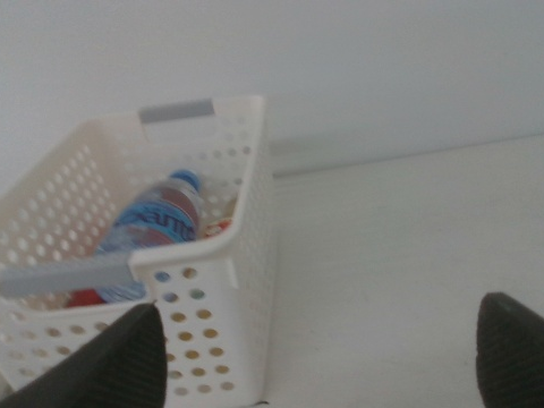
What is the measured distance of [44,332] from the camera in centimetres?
29.9

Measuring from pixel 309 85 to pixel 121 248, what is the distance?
1.067 feet

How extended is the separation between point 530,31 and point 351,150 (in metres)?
0.245

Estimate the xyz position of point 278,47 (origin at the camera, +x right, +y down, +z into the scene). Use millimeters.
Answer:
(7, -176, 577)

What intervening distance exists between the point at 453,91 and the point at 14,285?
0.516 metres

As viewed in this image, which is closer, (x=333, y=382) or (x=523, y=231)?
(x=333, y=382)

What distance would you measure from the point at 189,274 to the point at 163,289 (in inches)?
0.62

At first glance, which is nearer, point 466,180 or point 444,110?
point 466,180

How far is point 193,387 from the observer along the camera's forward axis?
334 mm

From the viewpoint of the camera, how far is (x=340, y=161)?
0.653m

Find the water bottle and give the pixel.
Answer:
(158, 221)

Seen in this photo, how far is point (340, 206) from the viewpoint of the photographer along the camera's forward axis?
1.803ft

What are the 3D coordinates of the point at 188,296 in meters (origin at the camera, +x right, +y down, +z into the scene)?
(-0.045, 0.050, 0.281)

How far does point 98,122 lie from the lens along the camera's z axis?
504 mm

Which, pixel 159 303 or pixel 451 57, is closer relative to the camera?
pixel 159 303

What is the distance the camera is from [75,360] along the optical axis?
9.2cm

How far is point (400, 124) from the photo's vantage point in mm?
628

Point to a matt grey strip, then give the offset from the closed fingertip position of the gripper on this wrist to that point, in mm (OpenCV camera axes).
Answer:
[178, 111], offset (-101, -117, 377)

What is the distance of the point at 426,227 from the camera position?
19.13 inches
